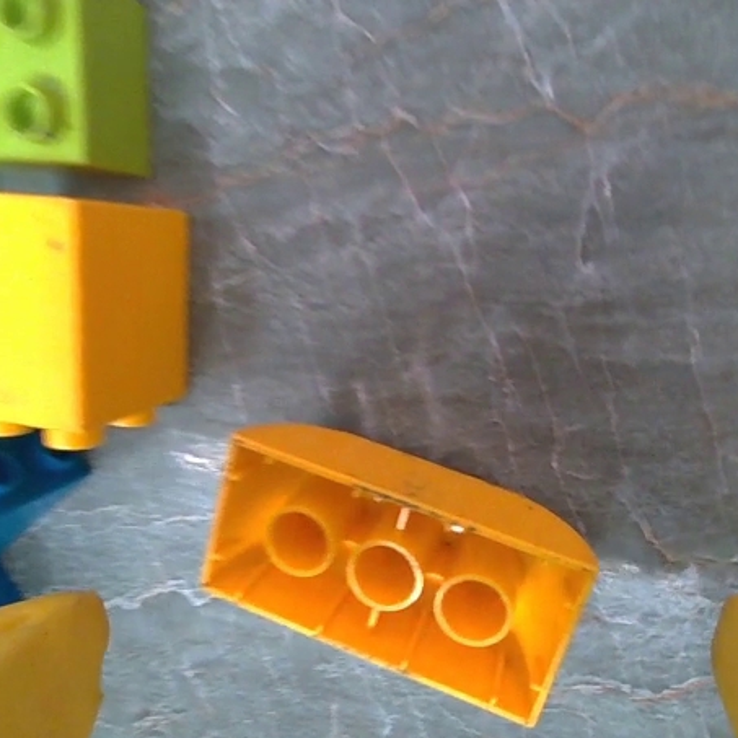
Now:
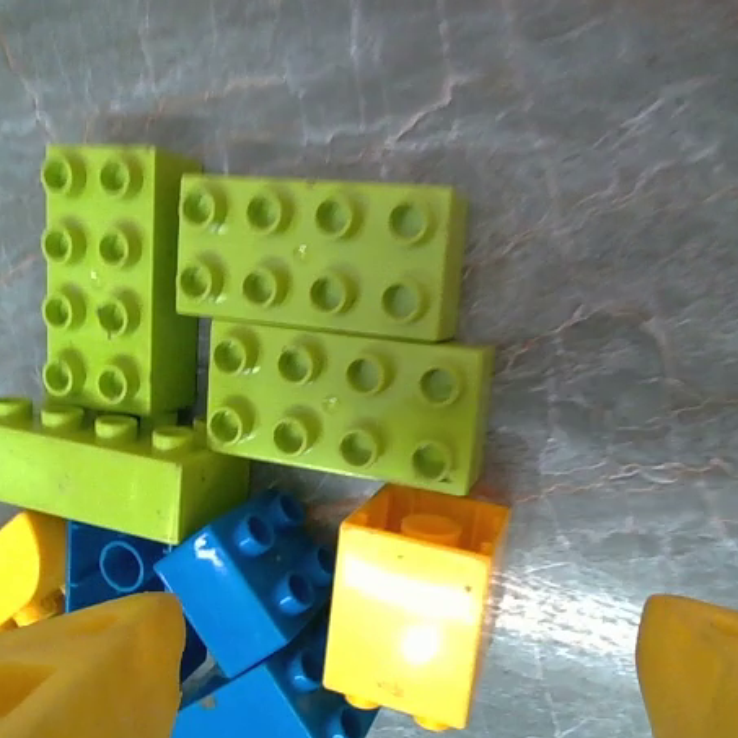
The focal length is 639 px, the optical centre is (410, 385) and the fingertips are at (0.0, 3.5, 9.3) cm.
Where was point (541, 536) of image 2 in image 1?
[225, 244]
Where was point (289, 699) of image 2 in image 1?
out of view
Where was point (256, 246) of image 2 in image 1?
out of view
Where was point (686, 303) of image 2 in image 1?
out of view
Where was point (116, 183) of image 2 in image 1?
out of view
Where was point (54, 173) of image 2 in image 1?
out of view
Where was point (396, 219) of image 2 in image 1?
out of view
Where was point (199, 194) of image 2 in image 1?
out of view
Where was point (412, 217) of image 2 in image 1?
out of view
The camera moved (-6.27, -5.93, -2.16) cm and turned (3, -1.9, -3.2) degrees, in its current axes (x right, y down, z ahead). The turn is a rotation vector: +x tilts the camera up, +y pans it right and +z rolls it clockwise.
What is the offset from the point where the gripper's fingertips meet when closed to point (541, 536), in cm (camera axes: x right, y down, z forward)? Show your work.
In image 1: (225, 244)
Lens distortion: small
Corrected for the turn = (225, 244) rotated by (-3, 1.9, 3.2) degrees = (257, 270)
Parallax in x = 257 - 541 = -284 px
Pixels from centre = 257 - 410 = -153 px
Depth = (focal length · move right - pixels from centre · move ahead) / parallax = (639 · (-6.27) - (-153) · (-2.16)) / (-284) = (-4006.53 - 330.48) / (-284) = -4337.01 / (-284) = 15.3 cm
Right of the camera = (x - centre x) · depth / focal length = (541 - 410) · 15.3 / 639 = 3.1 cm
Down from the camera = (y - centre y) · depth / focal length = (536 - 385) · 15.3 / 639 = 3.6 cm
Offset = (right, down, depth) - fingertips = (3.1, 3.6, 15.3) - (0.0, 3.5, 9.3) = (3.1, 0.1, 6.0) cm
Between the fingers? no
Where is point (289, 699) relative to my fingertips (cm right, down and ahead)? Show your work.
In image 1: out of view, so can't triangulate
Estimated depth ≈ 13.9 cm
Right of the camera = (x - centre x) · depth / focal length = (289 - 410) · 13.9 / 639 = -2.6 cm
Down from the camera = (y - centre y) · depth / focal length = (699 - 385) · 13.9 / 639 = 6.8 cm
Offset = (right, down, depth) - fingertips = (-2.6, 6.8, 13.9) - (0.0, 3.5, 9.3) = (-2.6, 3.3, 4.6) cm
Between the fingers? no
